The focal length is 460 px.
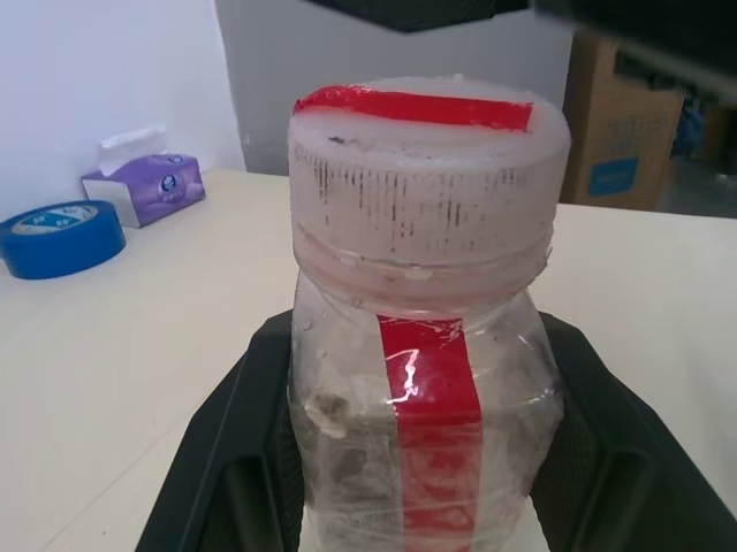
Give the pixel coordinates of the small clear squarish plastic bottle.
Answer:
[420, 378]

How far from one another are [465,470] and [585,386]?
21 millimetres

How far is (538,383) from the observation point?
6.4 cm

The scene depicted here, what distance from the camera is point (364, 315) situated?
0.064m

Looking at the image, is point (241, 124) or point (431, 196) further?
point (241, 124)

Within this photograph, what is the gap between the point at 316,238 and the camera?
6.1cm

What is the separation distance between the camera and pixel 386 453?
0.205 feet

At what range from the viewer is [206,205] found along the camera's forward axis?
0.646 meters

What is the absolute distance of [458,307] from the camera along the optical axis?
2.39 inches

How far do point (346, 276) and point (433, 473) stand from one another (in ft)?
0.100

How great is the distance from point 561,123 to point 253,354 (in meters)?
0.056

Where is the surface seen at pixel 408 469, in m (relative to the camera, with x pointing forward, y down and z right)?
(0.064, 0.027, 0.006)

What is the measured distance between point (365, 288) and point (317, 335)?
1.2 cm

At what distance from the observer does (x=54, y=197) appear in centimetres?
57.4

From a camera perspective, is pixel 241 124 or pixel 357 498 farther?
pixel 241 124

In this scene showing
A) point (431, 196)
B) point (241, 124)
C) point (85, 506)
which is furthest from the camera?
point (241, 124)

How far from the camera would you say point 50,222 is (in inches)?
20.26

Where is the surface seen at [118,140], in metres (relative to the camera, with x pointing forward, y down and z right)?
(0.575, -0.175, -0.320)
